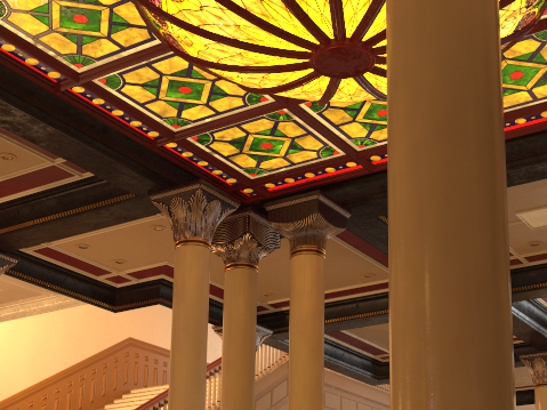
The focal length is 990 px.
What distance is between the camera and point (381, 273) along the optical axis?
13271 mm

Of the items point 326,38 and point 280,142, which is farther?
point 280,142

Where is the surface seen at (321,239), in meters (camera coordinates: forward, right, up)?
(10.11, 0.49, -0.35)

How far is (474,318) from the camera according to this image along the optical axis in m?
2.65

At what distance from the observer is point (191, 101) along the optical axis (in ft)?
29.3

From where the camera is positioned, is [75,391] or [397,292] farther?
[75,391]

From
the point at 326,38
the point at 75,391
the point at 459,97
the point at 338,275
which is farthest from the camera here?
the point at 75,391

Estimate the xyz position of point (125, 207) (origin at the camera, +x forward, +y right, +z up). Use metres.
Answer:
(10.44, -1.53, -0.04)

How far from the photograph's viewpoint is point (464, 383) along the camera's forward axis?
2570 millimetres

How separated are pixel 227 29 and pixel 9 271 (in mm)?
6526

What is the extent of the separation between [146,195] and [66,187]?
1.03m

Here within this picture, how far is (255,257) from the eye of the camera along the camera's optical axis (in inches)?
415

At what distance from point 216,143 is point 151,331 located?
12833 millimetres

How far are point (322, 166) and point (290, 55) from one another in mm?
3037

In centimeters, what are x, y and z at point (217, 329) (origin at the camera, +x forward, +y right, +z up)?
(1452, -80, -182)

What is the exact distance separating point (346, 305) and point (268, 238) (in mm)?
4046

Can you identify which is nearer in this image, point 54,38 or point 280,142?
point 54,38

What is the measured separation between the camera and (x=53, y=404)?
1898 centimetres

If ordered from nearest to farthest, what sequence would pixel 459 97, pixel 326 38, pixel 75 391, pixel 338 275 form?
pixel 459 97 < pixel 326 38 < pixel 338 275 < pixel 75 391

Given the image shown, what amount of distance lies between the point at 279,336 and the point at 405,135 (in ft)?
40.7

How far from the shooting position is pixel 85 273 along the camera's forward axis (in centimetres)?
1332

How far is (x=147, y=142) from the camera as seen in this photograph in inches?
379

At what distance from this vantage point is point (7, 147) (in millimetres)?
9901
